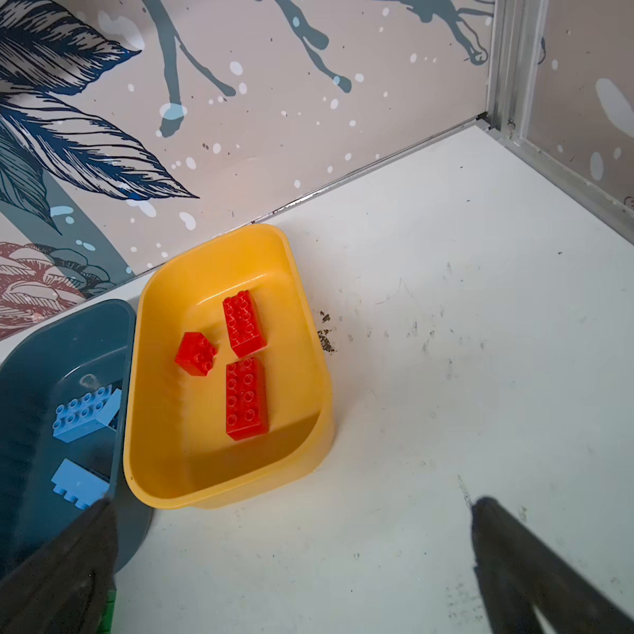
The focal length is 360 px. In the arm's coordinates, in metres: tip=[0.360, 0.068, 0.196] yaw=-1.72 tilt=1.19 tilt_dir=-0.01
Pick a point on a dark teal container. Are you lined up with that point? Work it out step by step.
Dark teal container: at (6, 513)
Going straight down, the gripper lands at: (387, 582)
Offset right in the image ~ -0.328 m
Offset up in the image ~ 0.058 m
Image right, in the arm's axes = (cos(yaw), sin(yaw)) = (cos(-1.72), sin(-1.72)) = (-0.149, -0.989)
Image up, in the arm's axes = (-sin(yaw), cos(yaw)) = (0.989, -0.149)
Move = offset right * image right + offset up * image up = -0.328 * (-0.149, -0.989) + 0.058 * (0.989, -0.149) = (0.106, 0.316) m
New position = tip + move = (0.360, 0.068) + (0.106, 0.316) = (0.466, 0.384) m
Length of the move = sqrt(0.106**2 + 0.316**2) = 0.333 m
Lined up (within 0.02 m)? 0.333 >= 0.02, so no
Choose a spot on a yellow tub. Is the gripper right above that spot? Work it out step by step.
Yellow tub: at (188, 465)
Going straight down, the gripper lands at: (387, 582)
Offset right in the image ~ -0.155 m
Offset up in the image ~ 0.084 m
Image right, in the arm's axes = (cos(yaw), sin(yaw)) = (cos(-1.72), sin(-1.72)) = (-0.149, -0.989)
Image up, in the arm's axes = (-sin(yaw), cos(yaw)) = (0.989, -0.149)
Move = offset right * image right + offset up * image up = -0.155 * (-0.149, -0.989) + 0.084 * (0.989, -0.149) = (0.106, 0.141) m
New position = tip + move = (0.360, 0.068) + (0.106, 0.141) = (0.466, 0.209) m
Length of the move = sqrt(0.106**2 + 0.141**2) = 0.176 m
Lined up (within 0.02 m)? 0.176 >= 0.02, so no
